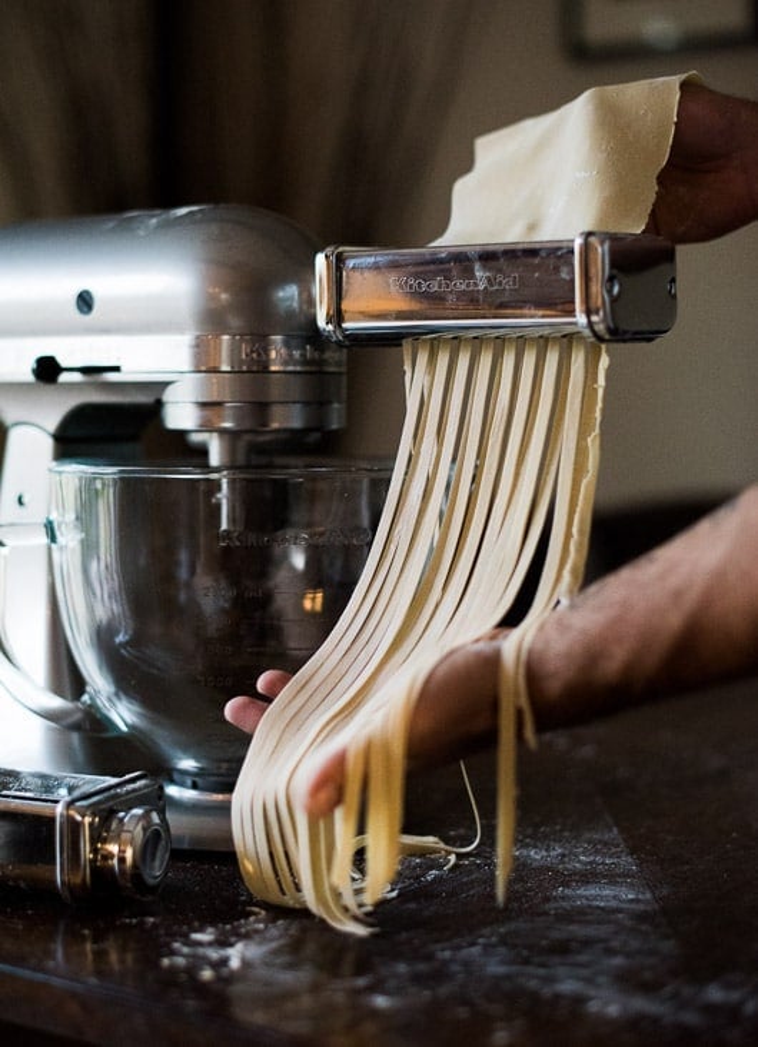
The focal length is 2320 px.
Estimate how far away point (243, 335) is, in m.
1.502
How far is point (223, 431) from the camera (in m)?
1.516
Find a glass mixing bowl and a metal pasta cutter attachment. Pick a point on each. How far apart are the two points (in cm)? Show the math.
Glass mixing bowl: pixel (200, 588), depth: about 151.3 cm
Metal pasta cutter attachment: pixel (502, 289), depth: about 138.3 cm
Gap across the image: about 26.3 cm
Depth gap = 151.3 - 138.3 = 13.0 cm
Straight-line distance = sqrt(gap across the image^2 + depth gap^2) = sqrt(26.3^2 + 13.0^2) = 29.3 cm
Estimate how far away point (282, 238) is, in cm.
153.0
